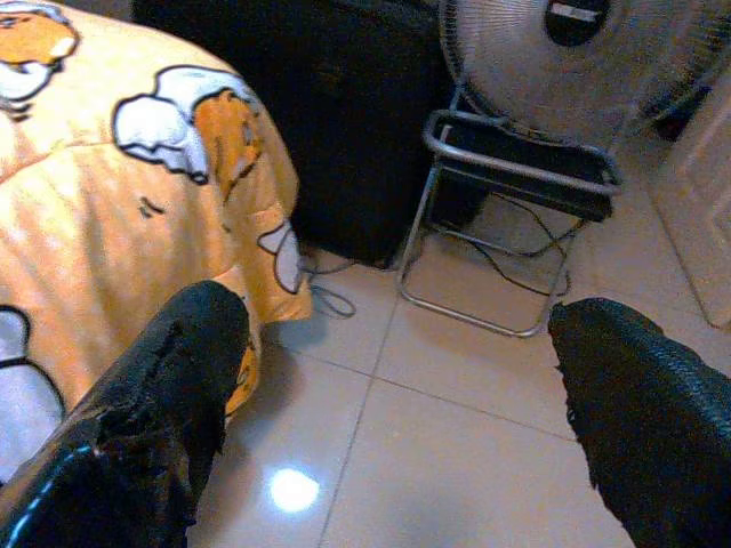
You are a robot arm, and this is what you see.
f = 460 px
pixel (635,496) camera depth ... 73 mm.
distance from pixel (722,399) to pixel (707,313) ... 1471 mm.
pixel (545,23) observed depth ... 714 mm.
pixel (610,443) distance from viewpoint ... 80 mm.
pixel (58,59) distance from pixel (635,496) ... 604 mm.
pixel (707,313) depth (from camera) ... 1239 mm.
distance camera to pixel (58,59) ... 487 mm.
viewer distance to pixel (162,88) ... 515 mm.
